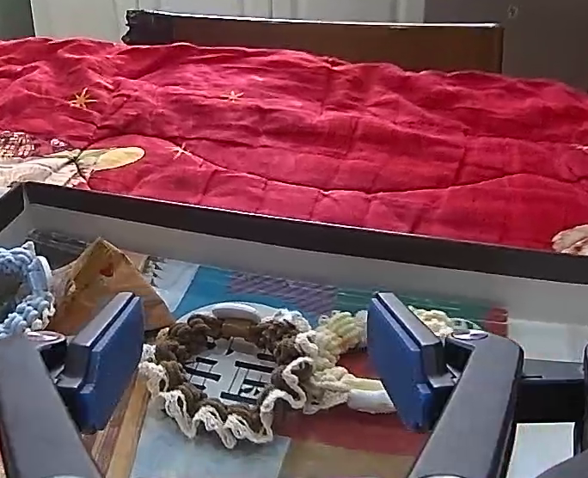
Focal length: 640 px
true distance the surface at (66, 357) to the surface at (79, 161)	38cm
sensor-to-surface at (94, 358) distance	10cm
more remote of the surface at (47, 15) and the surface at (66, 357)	The surface at (47, 15)
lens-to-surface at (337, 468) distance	23cm
